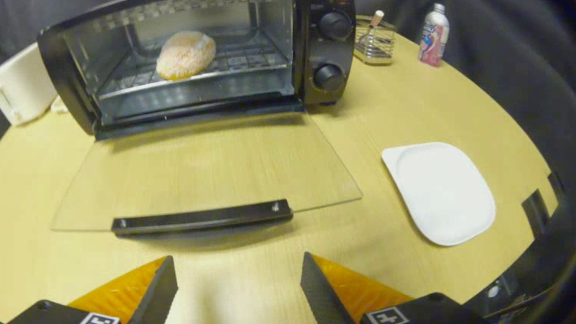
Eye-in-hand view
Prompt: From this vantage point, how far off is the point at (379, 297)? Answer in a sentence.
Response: I'd say 3.6 inches.

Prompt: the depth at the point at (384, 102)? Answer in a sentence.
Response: Its depth is about 14.8 inches.

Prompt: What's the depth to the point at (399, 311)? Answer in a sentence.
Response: It's about 2.8 inches away.

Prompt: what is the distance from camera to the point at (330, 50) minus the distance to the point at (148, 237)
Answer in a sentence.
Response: The point at (330, 50) sits 3.2 inches further back.

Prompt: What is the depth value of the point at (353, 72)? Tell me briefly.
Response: 17.7 inches from the camera.

